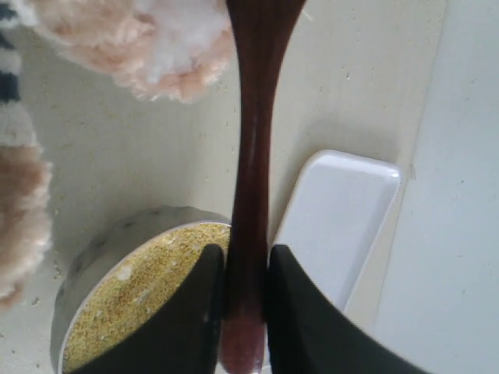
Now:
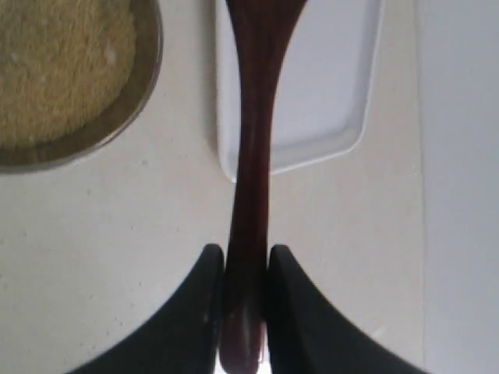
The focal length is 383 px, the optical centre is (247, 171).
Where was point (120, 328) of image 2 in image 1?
out of view
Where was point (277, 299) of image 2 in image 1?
on the gripper
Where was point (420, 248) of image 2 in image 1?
out of view
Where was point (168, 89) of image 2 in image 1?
hidden
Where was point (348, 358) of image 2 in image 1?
on the gripper
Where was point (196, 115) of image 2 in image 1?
hidden
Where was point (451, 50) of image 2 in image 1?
[409, 278]
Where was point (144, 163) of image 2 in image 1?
hidden
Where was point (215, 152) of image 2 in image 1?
hidden
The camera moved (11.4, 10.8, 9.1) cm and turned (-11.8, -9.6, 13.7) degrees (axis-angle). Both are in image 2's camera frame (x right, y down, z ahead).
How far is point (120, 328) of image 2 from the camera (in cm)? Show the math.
In image 1: out of view, so can't triangulate
Depth: about 34.3 cm
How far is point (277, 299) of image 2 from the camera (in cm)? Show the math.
In image 1: it moves with the camera, so can't triangulate
Depth: about 9.3 cm
